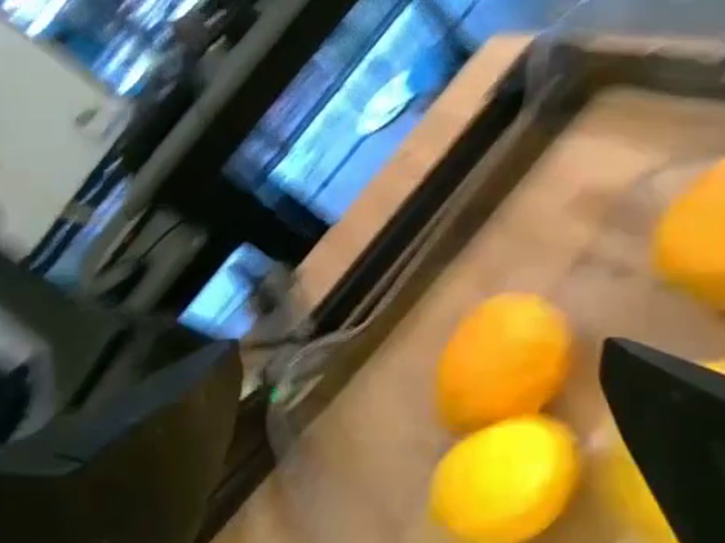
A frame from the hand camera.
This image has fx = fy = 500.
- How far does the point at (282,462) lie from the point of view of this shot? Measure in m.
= 0.382
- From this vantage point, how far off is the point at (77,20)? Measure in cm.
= 240.8
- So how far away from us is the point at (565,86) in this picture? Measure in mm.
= 353
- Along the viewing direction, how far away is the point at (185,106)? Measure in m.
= 0.639
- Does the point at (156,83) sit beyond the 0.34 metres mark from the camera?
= yes
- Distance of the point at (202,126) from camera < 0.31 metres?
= no
